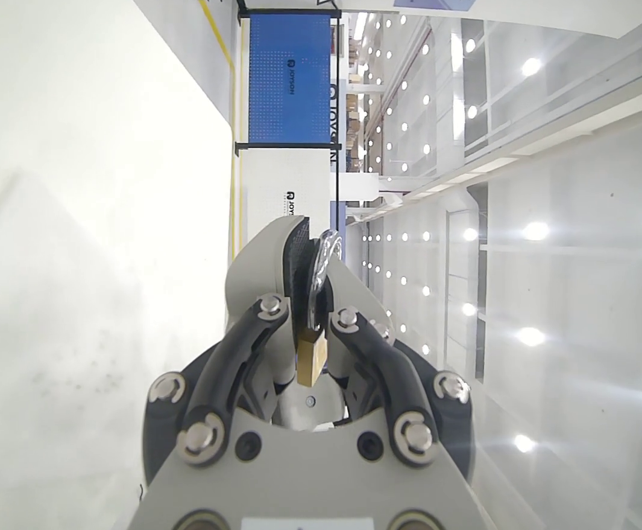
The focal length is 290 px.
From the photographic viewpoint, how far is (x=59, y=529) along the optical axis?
0.23 metres

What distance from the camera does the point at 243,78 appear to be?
3130mm

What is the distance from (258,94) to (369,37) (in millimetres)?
5122

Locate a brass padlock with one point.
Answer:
[310,359]

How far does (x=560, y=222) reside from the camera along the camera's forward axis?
16.907 ft

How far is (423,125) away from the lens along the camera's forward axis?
692.3cm

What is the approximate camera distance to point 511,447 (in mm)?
6296

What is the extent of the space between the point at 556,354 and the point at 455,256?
276.2 centimetres

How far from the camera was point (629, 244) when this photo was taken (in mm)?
4362

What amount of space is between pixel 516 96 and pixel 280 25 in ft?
14.89

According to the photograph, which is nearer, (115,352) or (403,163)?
(115,352)

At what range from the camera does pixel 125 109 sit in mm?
290

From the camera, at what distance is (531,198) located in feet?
18.11

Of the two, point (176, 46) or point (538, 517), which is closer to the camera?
point (176, 46)

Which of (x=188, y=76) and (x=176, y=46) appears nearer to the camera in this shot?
(x=188, y=76)

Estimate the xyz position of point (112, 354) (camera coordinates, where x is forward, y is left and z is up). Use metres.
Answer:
(0.303, 0.224, -0.096)

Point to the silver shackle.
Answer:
(324, 265)

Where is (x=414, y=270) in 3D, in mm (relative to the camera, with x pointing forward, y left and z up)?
(8325, -2684, -143)

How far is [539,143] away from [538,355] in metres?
4.08
